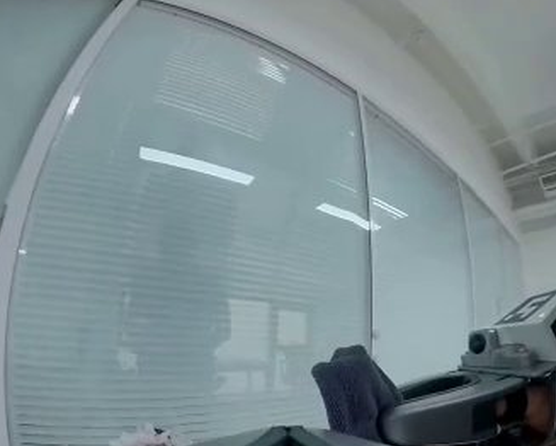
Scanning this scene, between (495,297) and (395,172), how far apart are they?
1397 millimetres

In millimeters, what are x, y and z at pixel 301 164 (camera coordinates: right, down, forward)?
(82, -208, 930)

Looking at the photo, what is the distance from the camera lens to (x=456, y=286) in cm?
127.4

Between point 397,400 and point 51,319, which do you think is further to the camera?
point 51,319

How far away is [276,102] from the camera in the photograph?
0.98 m

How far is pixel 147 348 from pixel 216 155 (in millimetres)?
560

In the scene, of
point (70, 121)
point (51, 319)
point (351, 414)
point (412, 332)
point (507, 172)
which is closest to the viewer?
point (351, 414)

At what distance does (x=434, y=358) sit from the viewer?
97.9 centimetres

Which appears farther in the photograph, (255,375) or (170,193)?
(170,193)

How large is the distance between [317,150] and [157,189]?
59.5cm

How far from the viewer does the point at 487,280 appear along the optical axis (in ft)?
5.11

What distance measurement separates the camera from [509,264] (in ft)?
6.43

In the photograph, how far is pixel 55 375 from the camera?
38.6cm

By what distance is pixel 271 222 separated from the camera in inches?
30.99

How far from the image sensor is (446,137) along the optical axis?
180.6cm

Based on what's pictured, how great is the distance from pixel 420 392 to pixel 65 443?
0.70 metres

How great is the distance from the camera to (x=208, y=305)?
61.1 cm

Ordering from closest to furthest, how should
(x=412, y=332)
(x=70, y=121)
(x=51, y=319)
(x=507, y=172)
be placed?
1. (x=51, y=319)
2. (x=70, y=121)
3. (x=412, y=332)
4. (x=507, y=172)

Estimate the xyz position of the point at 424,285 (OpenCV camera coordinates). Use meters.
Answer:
(0.695, 0.262, 1.092)

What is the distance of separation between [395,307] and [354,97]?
3.339 feet

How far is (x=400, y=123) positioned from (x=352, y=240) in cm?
93.3

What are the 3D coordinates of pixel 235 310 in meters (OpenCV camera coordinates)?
(-0.114, 0.225, 0.640)

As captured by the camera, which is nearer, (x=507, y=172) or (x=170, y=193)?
(x=170, y=193)
